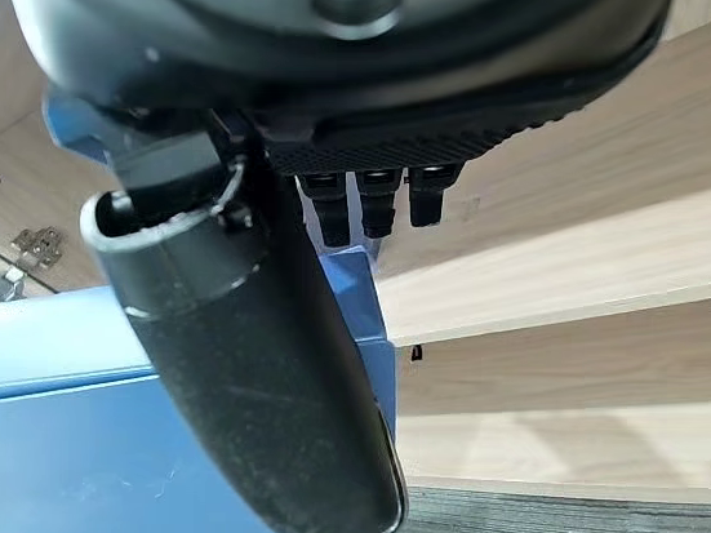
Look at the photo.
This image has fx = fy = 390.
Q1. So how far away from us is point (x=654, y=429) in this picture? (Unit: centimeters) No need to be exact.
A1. 52 cm

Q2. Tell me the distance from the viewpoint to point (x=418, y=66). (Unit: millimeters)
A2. 50 mm

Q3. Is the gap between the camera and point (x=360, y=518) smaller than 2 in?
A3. No

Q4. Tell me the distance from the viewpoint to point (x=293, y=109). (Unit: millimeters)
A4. 54 mm

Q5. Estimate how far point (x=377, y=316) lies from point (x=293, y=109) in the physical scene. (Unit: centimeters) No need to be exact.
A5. 6 cm

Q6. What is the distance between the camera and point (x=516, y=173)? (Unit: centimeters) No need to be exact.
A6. 41 cm

